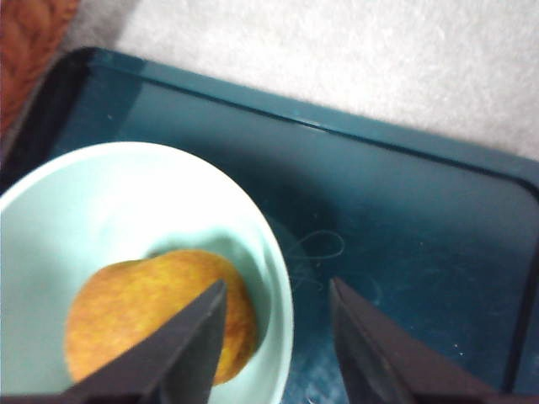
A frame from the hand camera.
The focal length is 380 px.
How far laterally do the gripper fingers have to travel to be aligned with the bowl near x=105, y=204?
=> left by 7.3 cm
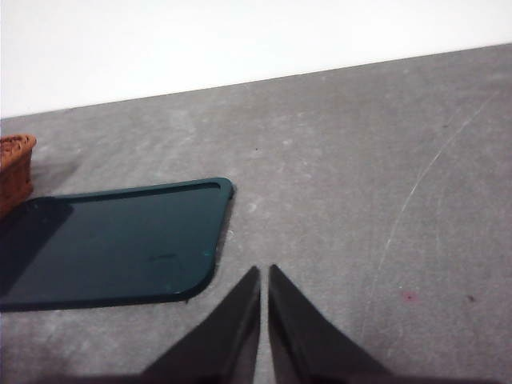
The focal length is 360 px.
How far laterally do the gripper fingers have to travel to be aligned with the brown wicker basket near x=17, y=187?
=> left by 30.0 cm
